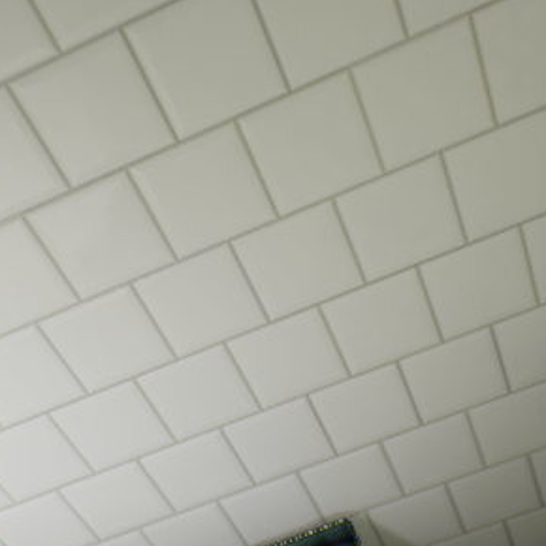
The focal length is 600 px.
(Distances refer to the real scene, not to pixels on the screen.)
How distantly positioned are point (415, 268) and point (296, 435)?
58 cm

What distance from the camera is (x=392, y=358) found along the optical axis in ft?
5.17

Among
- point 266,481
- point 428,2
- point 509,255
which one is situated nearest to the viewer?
point 428,2

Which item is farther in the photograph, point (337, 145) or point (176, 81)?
point (337, 145)

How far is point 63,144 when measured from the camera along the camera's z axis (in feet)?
3.96

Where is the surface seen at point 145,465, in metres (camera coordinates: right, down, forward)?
(-0.36, 0.53, 1.67)

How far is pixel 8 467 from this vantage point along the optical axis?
1.62 m

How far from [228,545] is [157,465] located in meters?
0.40

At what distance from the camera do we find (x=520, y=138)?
4.31ft

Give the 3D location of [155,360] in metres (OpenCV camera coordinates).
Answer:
(-0.30, 0.22, 1.50)

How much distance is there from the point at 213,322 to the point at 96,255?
32cm

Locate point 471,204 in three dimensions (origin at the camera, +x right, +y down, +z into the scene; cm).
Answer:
(45, -16, 138)

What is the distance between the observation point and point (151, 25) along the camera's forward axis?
1.12 metres

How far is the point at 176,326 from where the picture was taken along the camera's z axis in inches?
57.3

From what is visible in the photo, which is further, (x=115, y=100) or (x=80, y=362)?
(x=80, y=362)

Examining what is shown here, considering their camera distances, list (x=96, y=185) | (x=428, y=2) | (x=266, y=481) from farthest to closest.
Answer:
(x=266, y=481), (x=96, y=185), (x=428, y=2)

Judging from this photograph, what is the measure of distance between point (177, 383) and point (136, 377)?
0.11 metres

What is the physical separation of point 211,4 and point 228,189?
373 mm

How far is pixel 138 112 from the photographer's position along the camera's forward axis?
1.19 m

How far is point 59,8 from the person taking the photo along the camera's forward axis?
42.6 inches

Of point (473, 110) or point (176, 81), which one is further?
point (473, 110)

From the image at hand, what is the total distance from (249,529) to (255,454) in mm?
310

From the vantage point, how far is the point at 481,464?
1.80 meters
